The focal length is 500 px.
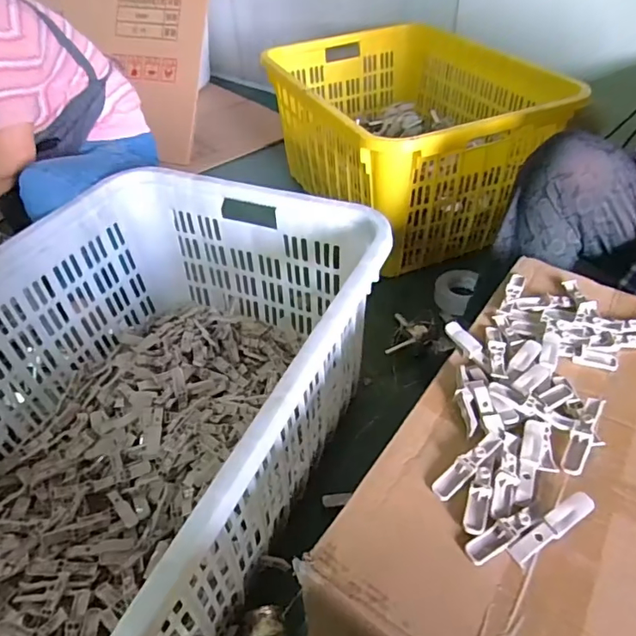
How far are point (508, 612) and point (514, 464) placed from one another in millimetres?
149

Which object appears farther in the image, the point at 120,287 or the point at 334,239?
the point at 120,287

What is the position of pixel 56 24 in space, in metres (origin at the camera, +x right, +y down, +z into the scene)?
(-0.550, -0.617, 1.060)

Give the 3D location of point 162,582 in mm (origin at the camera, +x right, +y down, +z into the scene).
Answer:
(-135, 231, 440)

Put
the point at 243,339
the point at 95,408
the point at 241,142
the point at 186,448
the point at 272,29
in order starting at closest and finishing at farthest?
1. the point at 186,448
2. the point at 95,408
3. the point at 243,339
4. the point at 241,142
5. the point at 272,29

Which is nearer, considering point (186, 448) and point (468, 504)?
point (468, 504)

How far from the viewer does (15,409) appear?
915 millimetres

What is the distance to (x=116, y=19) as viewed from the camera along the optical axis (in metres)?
1.954

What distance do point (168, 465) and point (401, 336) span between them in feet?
1.882

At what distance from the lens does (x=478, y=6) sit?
6.530 feet

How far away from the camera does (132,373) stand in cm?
98.0

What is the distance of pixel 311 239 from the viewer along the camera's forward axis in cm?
92.4

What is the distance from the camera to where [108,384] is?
100.3 cm

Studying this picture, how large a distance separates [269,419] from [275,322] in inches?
22.45

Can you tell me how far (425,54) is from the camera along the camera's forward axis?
5.895 feet

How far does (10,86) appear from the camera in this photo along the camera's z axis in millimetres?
992

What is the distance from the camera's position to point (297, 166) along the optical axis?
1.722 metres

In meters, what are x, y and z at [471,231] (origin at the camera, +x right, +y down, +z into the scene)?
(0.427, -0.240, 1.401)

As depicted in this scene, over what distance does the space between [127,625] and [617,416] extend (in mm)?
580

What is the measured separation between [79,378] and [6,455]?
184 millimetres

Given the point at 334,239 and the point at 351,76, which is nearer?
the point at 334,239

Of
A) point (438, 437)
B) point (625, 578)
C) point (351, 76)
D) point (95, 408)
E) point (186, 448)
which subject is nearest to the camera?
point (625, 578)

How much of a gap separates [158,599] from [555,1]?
2.141 metres
